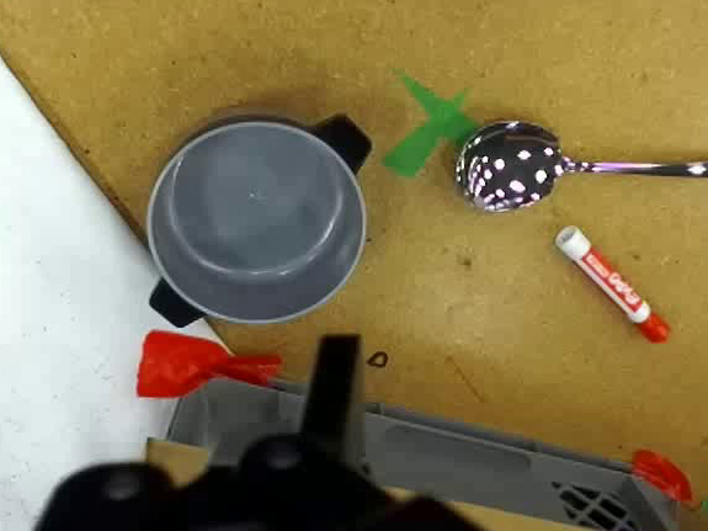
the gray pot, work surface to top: 0.06 m
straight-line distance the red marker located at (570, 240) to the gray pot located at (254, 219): 0.21 m
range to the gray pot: 0.58 m
